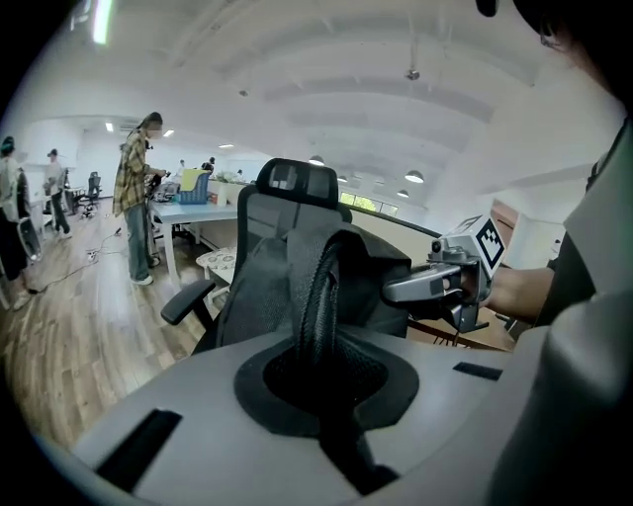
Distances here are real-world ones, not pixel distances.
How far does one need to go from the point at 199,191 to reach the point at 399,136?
440.7 cm

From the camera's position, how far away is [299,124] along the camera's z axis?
3.62 meters

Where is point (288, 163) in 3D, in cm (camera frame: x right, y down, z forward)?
(-12.7, -39.1, 59.6)

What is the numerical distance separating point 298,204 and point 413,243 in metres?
0.78

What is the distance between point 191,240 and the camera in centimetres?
204.7

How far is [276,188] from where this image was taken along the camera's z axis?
2.030ft

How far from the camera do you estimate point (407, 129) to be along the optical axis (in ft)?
8.64

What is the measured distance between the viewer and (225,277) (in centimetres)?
89.1

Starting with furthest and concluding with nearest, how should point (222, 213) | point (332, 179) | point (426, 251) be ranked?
point (222, 213)
point (426, 251)
point (332, 179)

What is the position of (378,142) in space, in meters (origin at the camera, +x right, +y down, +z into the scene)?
(1.729, -3.095, 3.494)

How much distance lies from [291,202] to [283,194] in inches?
2.01

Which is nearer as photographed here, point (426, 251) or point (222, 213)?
point (426, 251)

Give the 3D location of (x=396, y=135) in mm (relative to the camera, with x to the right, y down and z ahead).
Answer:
(2024, -2985, 2990)

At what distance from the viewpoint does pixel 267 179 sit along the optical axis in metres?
0.59

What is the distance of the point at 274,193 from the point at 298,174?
13.5 centimetres

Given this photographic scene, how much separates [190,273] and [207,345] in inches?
57.62

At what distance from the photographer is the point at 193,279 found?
1.36 metres

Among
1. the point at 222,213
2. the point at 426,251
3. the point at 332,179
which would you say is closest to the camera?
the point at 332,179

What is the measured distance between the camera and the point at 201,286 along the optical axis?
483 millimetres

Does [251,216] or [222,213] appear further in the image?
[222,213]

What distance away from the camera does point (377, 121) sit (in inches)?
108.78

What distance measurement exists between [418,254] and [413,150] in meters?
4.12
